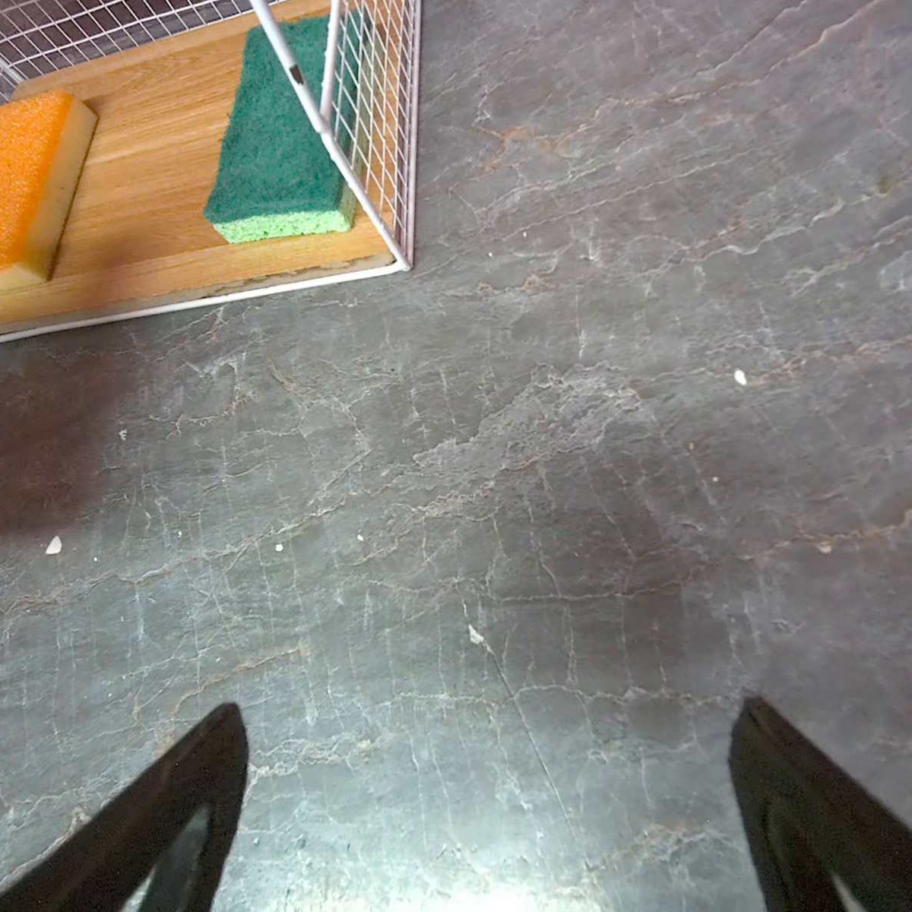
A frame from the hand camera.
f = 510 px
How far are you from the green sponge seen at (280, 191)? Measure from the fingertips. Report lengths in metres. 0.232 m
Which direction, left or right, aligns the end effector with the orange sponge seen at (17, 172)? left
Project the fingertip-to-orange sponge seen at (17, 172) vector onto the approach axis: how long is it (metres)? 0.268 m
